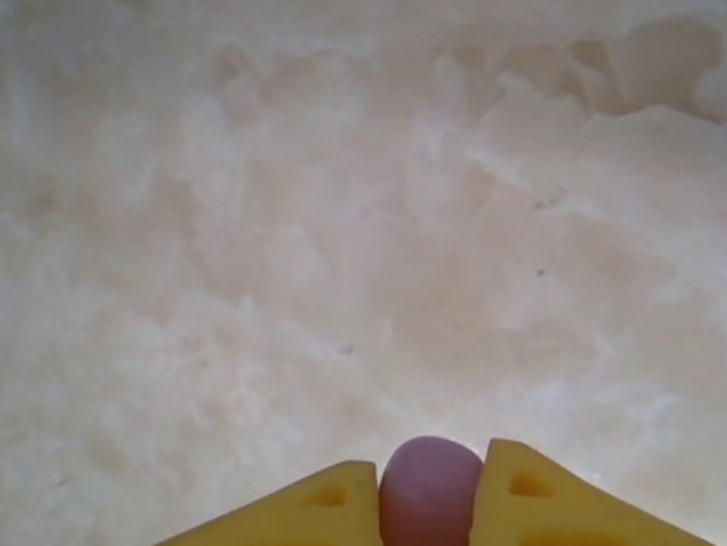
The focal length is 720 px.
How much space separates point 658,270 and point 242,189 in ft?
0.479

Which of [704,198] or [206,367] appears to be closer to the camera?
[704,198]

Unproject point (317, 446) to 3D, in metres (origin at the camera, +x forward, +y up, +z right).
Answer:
(0.253, -0.059, -0.015)

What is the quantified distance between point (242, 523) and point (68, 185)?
0.269 meters

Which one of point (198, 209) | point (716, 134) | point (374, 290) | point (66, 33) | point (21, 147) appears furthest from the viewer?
point (21, 147)

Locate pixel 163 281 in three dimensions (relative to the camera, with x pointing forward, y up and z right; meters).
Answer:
(0.287, -0.003, -0.077)

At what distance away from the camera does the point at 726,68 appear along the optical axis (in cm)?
17.5

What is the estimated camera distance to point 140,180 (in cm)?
29.0

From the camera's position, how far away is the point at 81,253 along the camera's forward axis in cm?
31.1

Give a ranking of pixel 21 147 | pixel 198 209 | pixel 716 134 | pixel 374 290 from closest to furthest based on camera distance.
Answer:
pixel 716 134 → pixel 374 290 → pixel 198 209 → pixel 21 147

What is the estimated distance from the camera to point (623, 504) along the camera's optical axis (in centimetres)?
7.6

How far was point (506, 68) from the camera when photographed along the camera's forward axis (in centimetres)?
20.6

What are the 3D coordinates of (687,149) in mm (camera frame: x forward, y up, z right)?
(182, 32, 85)

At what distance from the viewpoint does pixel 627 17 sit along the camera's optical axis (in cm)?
18.7

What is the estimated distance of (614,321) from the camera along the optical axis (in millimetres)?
196

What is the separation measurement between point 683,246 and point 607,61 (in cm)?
5.5

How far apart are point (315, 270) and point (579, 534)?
0.182m

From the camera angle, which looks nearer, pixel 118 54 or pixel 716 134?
pixel 716 134

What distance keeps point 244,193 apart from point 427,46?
8.6 centimetres

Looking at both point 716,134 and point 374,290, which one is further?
point 374,290

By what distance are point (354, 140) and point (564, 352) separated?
0.095m

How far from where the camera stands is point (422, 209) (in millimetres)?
225

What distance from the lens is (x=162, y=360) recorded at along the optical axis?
29.0cm
